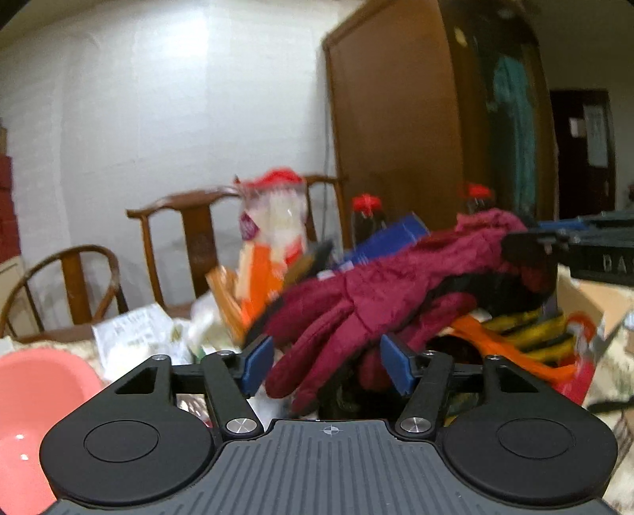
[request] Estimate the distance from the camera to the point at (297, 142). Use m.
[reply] Roughly 1.43 m
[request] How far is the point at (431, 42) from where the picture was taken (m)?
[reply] Roughly 0.76 m
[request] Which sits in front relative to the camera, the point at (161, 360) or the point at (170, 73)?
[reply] The point at (161, 360)
